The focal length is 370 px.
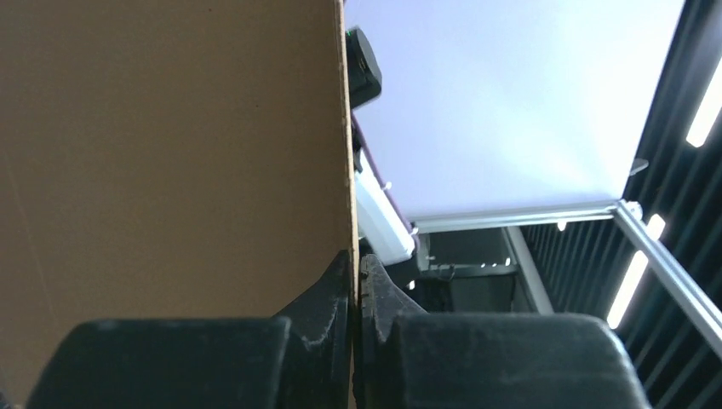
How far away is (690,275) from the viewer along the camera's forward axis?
2242 mm

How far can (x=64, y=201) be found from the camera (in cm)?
15.1

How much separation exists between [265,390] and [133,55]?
0.155 m

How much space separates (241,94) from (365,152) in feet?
1.102

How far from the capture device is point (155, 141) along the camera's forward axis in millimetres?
146

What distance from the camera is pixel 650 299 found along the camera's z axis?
8.643ft

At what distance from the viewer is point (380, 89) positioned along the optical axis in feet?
1.281

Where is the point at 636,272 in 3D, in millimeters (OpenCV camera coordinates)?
(2089, 494, 2759)

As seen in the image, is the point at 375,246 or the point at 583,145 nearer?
the point at 375,246

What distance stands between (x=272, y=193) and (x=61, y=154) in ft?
0.288

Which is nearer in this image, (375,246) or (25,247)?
(25,247)

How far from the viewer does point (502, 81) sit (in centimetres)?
72.3

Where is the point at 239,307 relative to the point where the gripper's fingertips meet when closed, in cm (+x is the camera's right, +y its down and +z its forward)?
(-5.0, 2.5, 0.9)

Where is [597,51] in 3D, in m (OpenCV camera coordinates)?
(0.442, -0.290, 0.681)

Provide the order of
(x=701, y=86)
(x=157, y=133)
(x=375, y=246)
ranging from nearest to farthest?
1. (x=157, y=133)
2. (x=375, y=246)
3. (x=701, y=86)

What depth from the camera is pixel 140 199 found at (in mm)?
150

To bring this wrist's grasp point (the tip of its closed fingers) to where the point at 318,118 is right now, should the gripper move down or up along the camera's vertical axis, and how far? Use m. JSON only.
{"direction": "up", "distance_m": 0.052}

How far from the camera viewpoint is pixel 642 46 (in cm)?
67.1

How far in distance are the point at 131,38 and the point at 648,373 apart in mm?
3643

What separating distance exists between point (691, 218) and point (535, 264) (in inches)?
105.48

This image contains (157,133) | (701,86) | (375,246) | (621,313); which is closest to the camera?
(157,133)

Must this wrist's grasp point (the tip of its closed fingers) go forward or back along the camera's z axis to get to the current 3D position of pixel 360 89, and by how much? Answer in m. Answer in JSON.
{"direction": "forward", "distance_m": 0.238}

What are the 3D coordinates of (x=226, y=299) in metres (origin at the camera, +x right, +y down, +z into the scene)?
(-0.057, 0.040, 0.158)

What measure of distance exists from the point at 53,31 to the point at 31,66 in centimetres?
1.7

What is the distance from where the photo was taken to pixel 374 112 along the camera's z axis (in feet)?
2.544

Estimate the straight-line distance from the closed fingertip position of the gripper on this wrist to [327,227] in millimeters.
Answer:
15

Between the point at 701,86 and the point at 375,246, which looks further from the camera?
the point at 701,86
